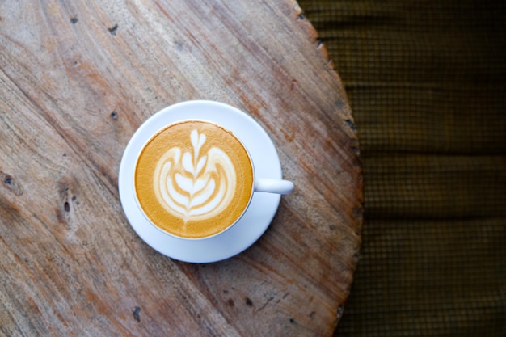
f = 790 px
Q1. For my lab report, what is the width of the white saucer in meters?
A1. 0.148 m

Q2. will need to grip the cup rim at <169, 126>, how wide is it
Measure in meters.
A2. 0.104 m

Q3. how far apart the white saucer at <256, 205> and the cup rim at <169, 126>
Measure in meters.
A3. 0.112 m

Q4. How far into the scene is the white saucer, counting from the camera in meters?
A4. 0.723 m

